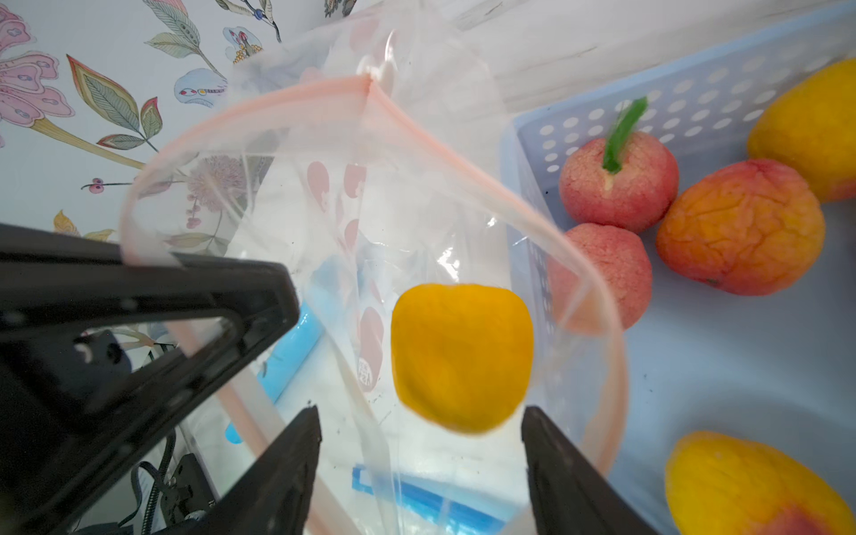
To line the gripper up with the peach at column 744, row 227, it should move 165mm to the right and 32mm up.
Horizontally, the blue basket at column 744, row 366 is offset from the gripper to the right.
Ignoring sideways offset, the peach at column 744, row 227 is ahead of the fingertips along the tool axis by 80mm.
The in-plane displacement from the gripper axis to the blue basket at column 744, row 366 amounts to 189mm to the right and 44mm down.
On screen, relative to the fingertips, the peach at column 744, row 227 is higher.
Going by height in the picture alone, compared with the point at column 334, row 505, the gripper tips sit higher.
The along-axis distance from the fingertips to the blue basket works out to 68mm.
